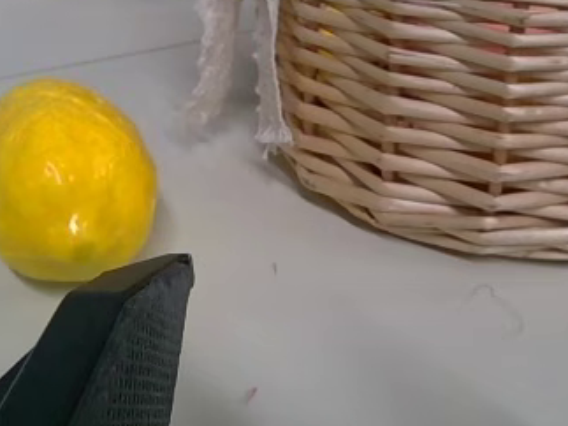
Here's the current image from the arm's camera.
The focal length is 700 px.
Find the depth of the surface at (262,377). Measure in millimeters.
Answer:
Approx. 172 mm
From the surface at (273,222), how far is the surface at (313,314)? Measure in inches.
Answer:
Approx. 1.8 in
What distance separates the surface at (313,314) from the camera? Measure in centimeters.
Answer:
Approx. 19.1 cm
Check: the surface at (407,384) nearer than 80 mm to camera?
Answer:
No
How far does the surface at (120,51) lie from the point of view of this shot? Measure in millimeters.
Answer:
Approx. 353 mm
